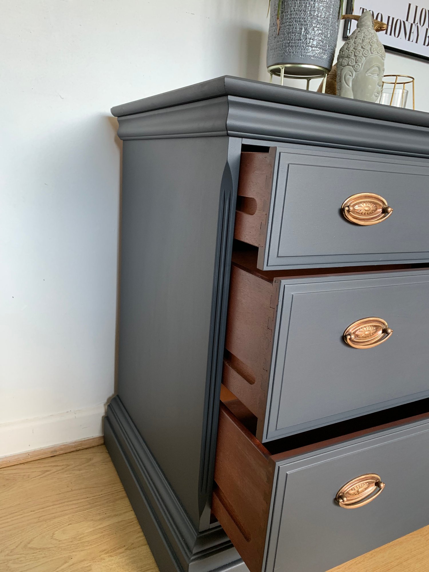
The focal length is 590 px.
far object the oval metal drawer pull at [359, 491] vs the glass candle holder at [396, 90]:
The glass candle holder
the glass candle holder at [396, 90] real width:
10cm
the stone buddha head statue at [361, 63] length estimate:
18cm
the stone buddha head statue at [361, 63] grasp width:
9cm
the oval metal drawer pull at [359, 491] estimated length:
8cm
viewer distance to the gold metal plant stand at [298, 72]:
138cm
